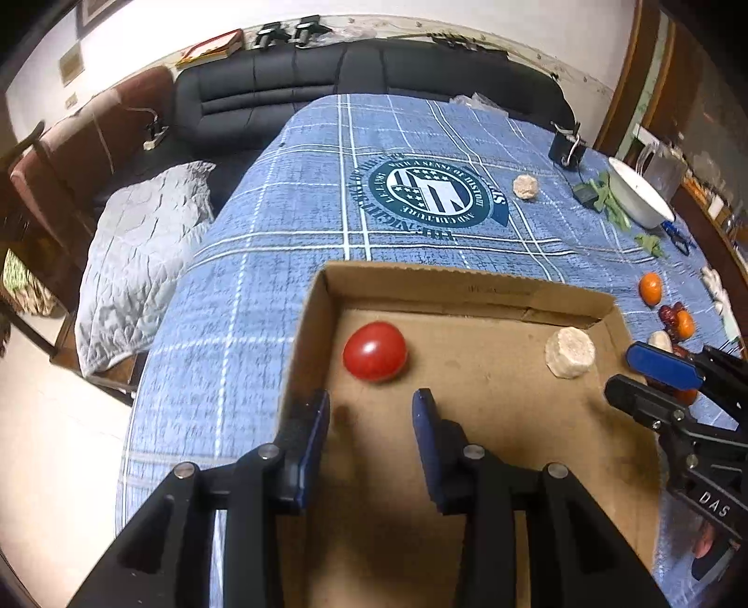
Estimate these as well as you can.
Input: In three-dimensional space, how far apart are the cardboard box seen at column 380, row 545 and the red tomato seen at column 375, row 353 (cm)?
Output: about 9.2 centimetres
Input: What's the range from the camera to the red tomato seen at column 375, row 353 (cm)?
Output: about 12.8 centimetres
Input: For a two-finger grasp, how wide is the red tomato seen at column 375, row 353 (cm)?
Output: about 3.0 centimetres
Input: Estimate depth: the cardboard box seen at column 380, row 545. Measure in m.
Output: about 0.102 metres
